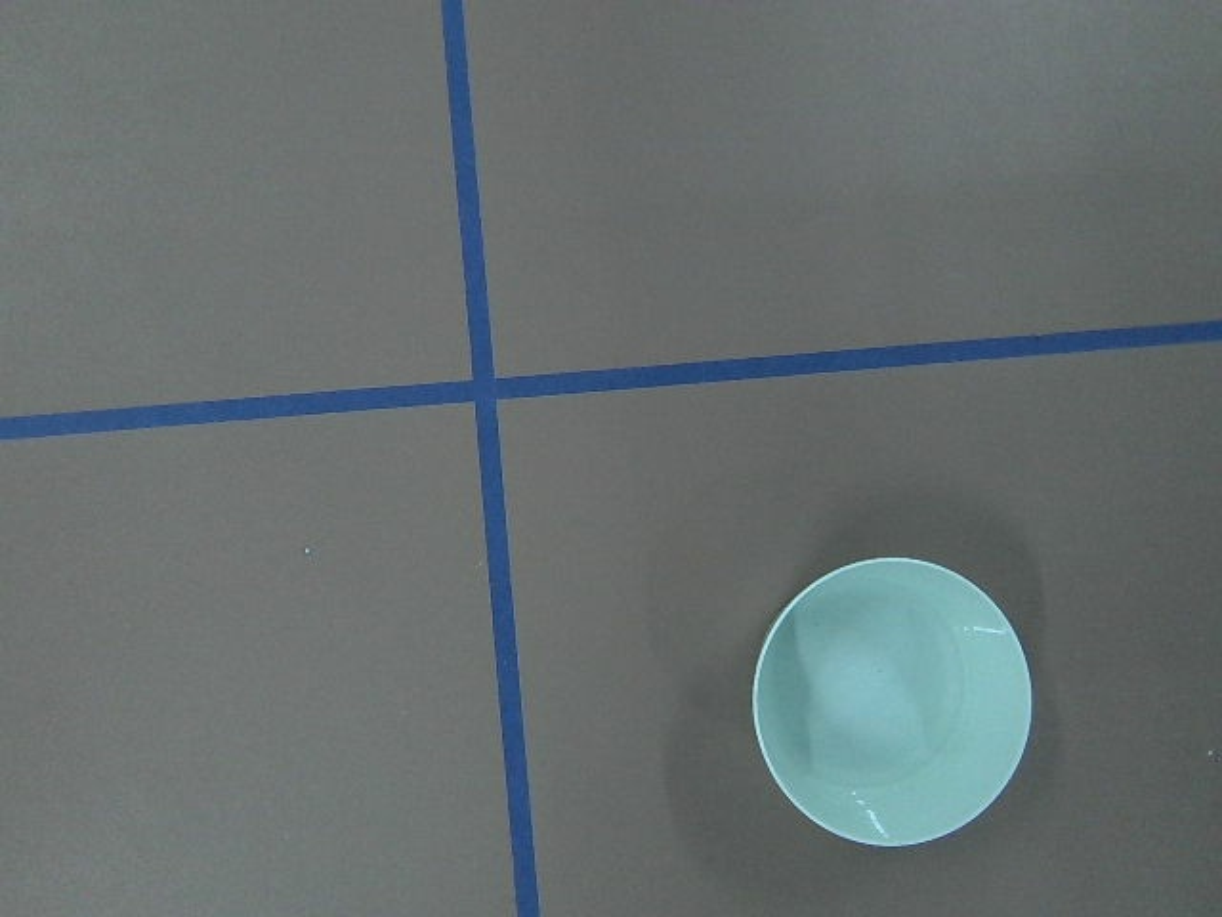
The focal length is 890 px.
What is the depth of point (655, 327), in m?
0.421
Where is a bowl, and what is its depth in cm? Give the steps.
Location: (892, 679)
Edge pixels: (891, 558), (891, 845)
Span in the image = 845 - 558 = 287 px
Physical span ≈ 12.5 cm
Distance from the camera = focal length × physical span / span in the image = 890 × 12.5 / 287 = 38.8 cm
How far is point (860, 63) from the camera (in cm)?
43.1
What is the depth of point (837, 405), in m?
0.424
